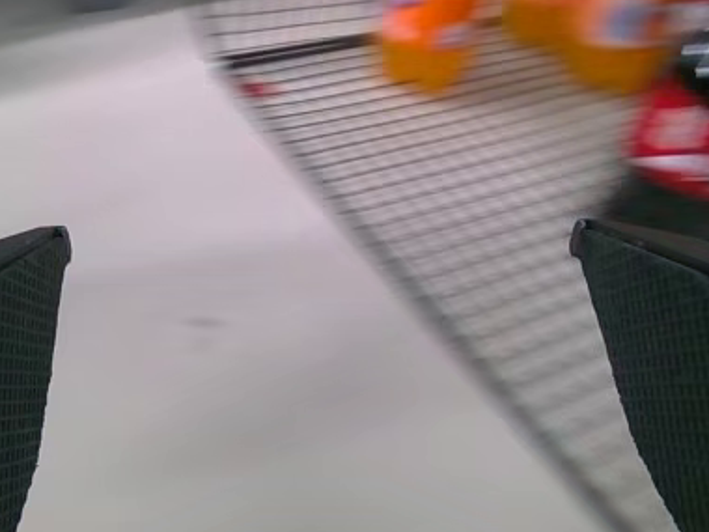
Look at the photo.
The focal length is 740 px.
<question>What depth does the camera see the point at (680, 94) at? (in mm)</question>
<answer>296 millimetres or so.</answer>
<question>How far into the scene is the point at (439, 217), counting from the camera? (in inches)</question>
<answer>About 14.5 inches.</answer>
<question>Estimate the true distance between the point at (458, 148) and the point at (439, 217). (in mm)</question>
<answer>Looks like 66 millimetres.</answer>
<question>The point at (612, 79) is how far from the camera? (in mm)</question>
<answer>About 471 millimetres from the camera.</answer>
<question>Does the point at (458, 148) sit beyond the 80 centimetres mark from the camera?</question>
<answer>No.</answer>
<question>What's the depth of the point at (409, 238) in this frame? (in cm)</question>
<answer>It's 35.4 centimetres away.</answer>
